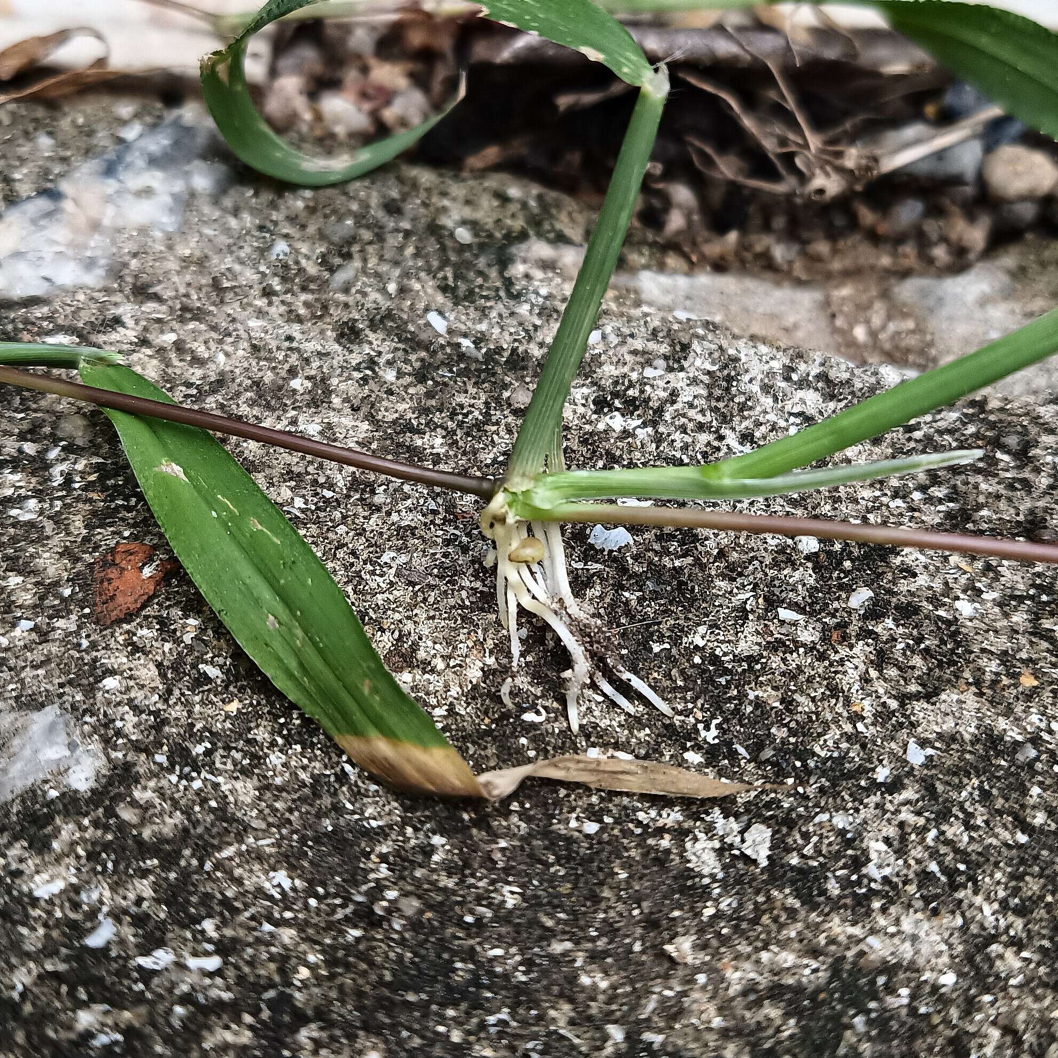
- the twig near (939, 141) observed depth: 6.3 inches
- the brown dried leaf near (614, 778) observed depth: 4.2 inches
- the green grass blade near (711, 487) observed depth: 4.1 inches
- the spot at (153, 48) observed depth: 6.2 inches
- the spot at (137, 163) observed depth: 5.7 inches
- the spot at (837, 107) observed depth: 6.3 inches
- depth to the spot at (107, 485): 4.7 inches
